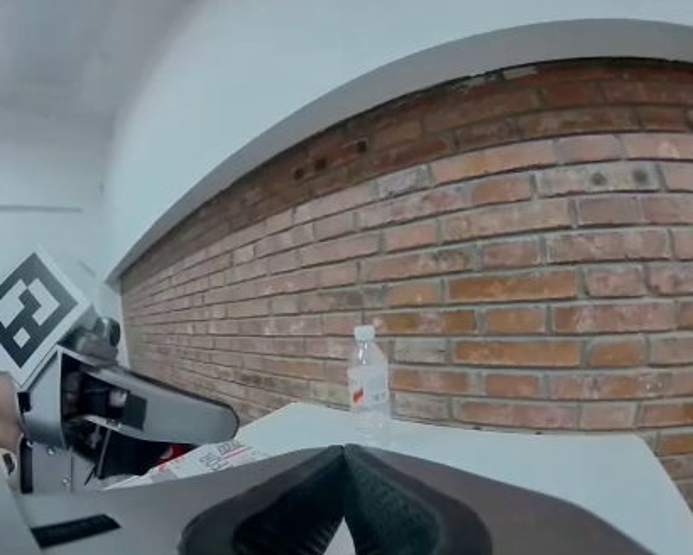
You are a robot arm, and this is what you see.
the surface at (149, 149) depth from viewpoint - 98.5 centimeters
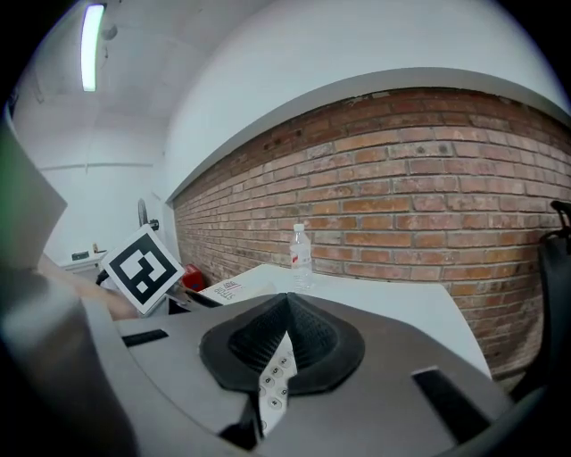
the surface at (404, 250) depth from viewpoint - 36.7 centimeters
